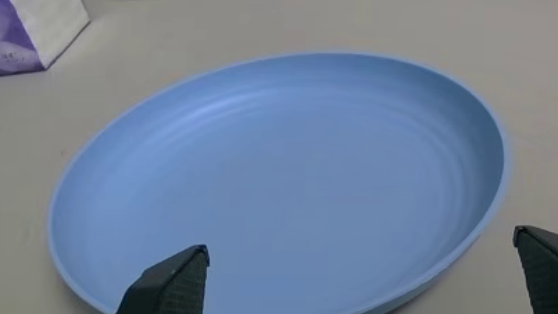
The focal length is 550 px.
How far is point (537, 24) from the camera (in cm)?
36.7
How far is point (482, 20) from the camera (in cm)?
38.3
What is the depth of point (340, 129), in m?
0.28
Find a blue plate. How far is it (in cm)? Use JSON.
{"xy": [335, 177], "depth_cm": 25.6}
